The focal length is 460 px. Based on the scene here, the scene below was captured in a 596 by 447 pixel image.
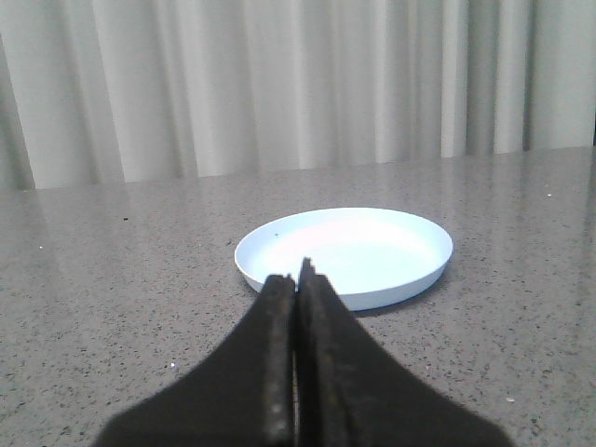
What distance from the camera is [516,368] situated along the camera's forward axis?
255 mm

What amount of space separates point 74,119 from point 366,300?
2.156 feet

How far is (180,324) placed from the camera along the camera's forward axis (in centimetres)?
32.9

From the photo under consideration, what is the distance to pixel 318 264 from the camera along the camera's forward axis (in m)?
0.408

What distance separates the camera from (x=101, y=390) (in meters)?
0.267

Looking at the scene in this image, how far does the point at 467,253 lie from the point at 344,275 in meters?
0.113

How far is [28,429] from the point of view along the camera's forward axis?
0.241 m

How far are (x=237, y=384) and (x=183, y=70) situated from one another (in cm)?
73.3

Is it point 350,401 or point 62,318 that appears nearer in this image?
point 350,401

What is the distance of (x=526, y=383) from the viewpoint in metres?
0.244

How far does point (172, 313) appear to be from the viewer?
0.344 meters

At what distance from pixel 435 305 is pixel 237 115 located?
20.69 inches

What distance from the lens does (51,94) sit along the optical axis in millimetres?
755

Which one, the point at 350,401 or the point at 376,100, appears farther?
the point at 376,100

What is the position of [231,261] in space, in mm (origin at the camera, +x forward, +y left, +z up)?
(430, 63, -55)

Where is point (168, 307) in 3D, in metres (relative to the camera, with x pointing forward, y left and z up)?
(0.355, 0.101, -0.081)

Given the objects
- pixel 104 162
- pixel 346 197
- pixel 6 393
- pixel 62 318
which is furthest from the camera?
pixel 104 162

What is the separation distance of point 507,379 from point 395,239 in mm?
202

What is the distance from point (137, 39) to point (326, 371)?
29.79 inches

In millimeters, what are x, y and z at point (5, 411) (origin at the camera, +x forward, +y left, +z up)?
(257, 165, -117)

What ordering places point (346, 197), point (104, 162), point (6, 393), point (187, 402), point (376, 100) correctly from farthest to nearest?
point (104, 162)
point (376, 100)
point (346, 197)
point (6, 393)
point (187, 402)

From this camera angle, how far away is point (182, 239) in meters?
0.497

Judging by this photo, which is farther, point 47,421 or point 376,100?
point 376,100
